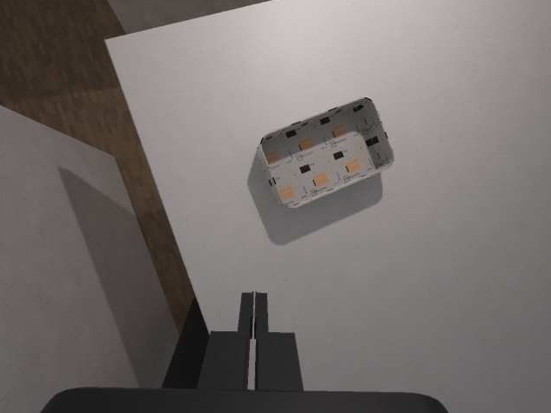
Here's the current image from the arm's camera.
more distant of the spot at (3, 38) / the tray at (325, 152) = The spot at (3, 38).
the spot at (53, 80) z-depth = 91.4 cm.
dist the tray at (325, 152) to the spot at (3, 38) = 124.5 cm.
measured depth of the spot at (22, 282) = 38.3 cm.
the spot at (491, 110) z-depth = 51.8 cm.
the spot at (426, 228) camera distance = 49.1 cm.
